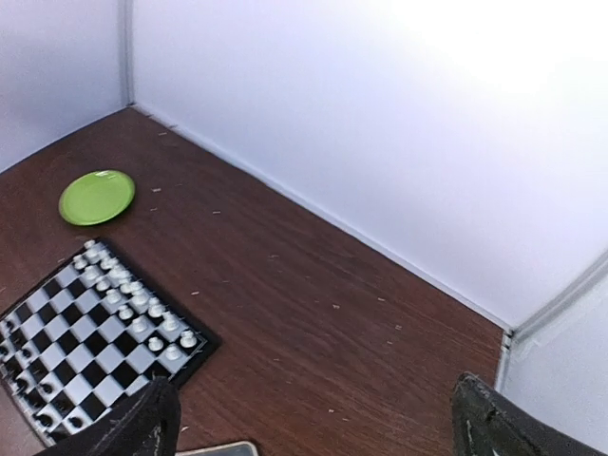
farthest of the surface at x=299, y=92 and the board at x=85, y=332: surface at x=299, y=92
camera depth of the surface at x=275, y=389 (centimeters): 40
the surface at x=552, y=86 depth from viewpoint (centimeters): 33
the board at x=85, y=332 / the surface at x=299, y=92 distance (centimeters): 53
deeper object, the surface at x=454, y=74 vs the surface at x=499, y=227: surface at x=499, y=227
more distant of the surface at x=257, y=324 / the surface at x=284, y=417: surface at x=257, y=324
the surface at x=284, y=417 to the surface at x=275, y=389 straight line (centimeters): 4
